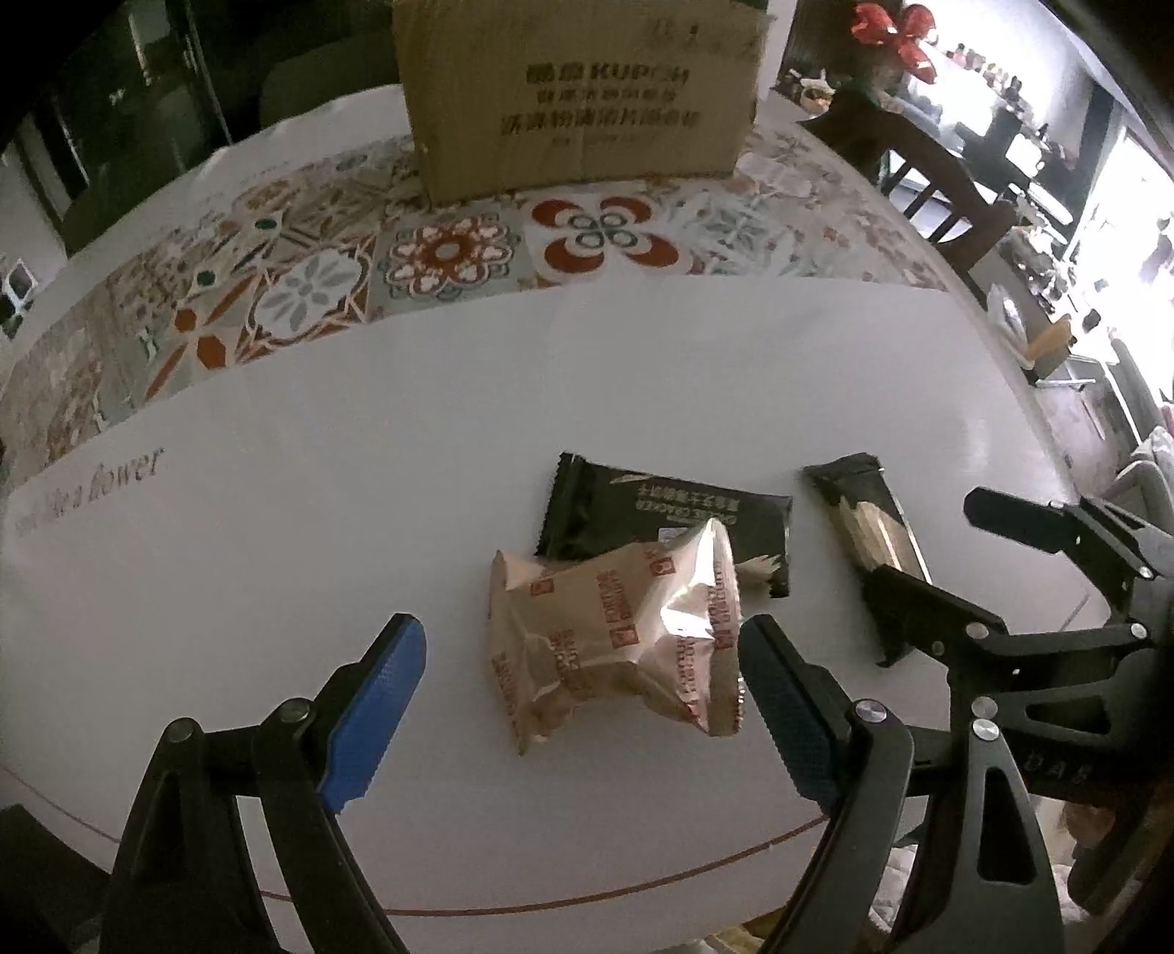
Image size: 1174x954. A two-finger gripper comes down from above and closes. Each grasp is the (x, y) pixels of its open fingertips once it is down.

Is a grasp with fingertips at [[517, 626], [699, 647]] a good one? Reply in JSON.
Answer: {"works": false, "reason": "too_narrow"}

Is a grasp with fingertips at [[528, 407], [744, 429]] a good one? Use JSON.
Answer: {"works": false, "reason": "misses"}

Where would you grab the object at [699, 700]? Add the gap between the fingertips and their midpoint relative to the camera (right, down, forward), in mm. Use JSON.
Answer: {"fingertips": [[469, 626], [743, 642]], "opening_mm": 90, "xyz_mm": [9, 44, 137]}

